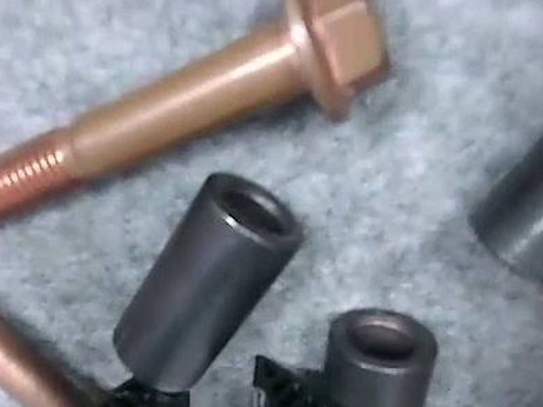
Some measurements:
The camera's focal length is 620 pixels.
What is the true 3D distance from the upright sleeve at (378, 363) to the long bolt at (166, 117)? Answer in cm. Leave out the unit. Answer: 4.9
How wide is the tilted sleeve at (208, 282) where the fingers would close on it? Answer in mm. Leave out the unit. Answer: 17
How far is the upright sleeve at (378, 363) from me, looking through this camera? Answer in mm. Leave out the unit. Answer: 98
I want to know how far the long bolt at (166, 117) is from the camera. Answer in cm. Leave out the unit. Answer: 8.7
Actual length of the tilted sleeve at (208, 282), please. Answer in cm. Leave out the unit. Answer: 3.8
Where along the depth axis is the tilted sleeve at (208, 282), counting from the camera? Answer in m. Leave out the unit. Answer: 0.093
